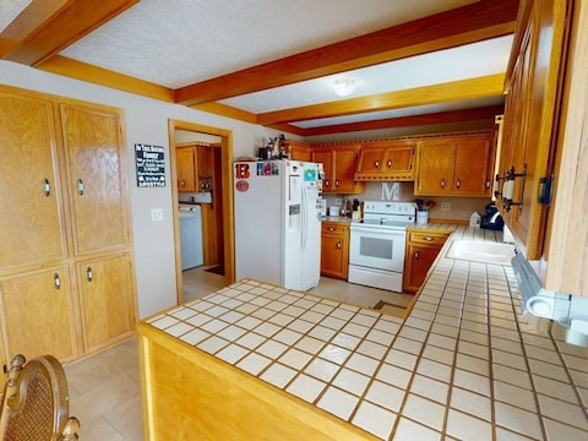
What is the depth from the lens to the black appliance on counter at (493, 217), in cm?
344.1
